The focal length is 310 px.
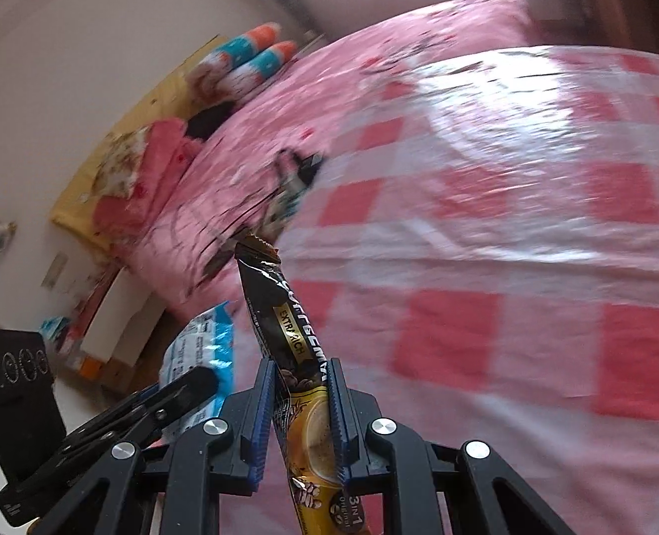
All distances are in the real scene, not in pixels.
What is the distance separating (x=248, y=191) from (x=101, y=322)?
118.8 centimetres

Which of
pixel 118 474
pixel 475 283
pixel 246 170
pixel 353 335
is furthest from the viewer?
pixel 246 170

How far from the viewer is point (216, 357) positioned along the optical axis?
161mm

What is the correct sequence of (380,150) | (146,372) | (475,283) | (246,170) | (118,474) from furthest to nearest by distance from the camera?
1. (146,372)
2. (246,170)
3. (380,150)
4. (475,283)
5. (118,474)

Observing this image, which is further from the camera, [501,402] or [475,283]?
[475,283]

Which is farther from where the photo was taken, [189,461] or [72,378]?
[72,378]

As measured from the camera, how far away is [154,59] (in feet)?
5.286

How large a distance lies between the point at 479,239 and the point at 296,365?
134 millimetres

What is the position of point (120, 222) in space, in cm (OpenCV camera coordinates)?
(-106.7, -25.7, 130.9)

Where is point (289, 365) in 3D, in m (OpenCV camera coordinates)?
(-0.016, 0.038, 0.116)

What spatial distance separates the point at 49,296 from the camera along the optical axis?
4.410ft

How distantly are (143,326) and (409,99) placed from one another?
1753 mm

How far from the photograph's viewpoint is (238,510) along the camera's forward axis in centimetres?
14.9

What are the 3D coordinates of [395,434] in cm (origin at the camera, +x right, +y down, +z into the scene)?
(1.8, 4.4, 7.2)

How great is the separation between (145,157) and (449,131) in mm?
1511

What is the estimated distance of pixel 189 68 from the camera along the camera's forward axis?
5.852ft

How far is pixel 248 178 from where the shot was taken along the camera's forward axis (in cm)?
78.9

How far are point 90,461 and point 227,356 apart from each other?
10.1 centimetres

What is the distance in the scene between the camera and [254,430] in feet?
0.242

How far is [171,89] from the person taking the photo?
1723 millimetres

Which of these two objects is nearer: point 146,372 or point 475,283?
point 475,283

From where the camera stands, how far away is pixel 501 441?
105 millimetres

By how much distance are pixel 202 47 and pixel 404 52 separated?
2004 millimetres
